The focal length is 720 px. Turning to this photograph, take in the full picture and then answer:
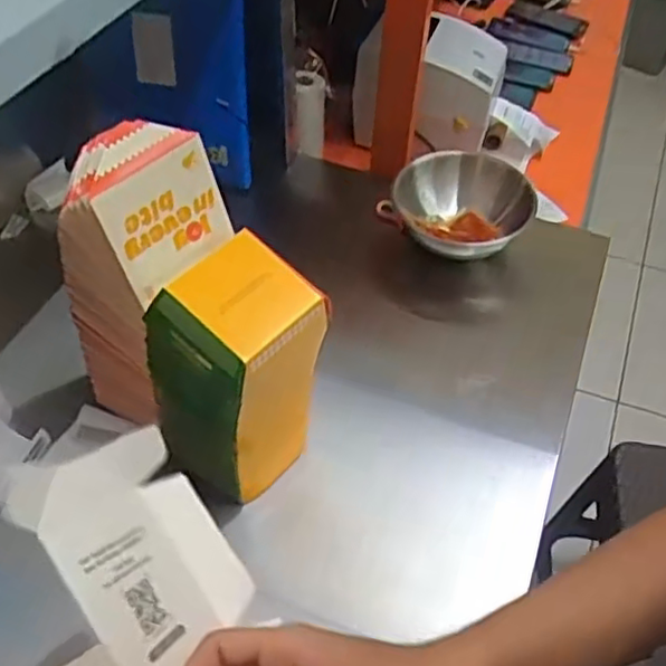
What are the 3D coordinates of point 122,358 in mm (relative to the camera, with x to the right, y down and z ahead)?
(-206, 25, 720)

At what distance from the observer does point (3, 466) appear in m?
0.765

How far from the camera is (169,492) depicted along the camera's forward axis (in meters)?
0.472

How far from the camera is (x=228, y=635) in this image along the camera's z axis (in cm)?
38.5

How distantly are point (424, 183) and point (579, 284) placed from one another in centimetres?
29.6

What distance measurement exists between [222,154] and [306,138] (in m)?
0.151

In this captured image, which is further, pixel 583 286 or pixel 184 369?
pixel 583 286

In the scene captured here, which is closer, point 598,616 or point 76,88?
point 598,616

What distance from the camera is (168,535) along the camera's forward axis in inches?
17.77

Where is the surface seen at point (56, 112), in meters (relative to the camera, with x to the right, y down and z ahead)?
(-0.368, -0.293, 1.010)

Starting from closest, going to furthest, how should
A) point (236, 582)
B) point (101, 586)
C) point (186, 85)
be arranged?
point (101, 586)
point (236, 582)
point (186, 85)

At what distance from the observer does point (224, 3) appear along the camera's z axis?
3.035ft

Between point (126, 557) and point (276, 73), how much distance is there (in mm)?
821

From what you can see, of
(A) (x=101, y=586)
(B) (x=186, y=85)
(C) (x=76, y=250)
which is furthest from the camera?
(B) (x=186, y=85)

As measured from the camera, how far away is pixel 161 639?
396 millimetres

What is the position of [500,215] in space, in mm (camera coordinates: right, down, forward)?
(233, -164, 1007)

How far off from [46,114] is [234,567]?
770mm

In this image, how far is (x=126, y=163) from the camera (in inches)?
21.59

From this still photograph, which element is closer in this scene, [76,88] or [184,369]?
[184,369]

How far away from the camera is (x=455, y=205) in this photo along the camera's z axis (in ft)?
3.471

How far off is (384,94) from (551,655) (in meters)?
0.910

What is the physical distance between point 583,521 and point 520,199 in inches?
31.18

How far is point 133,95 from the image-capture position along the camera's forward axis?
99.1 cm
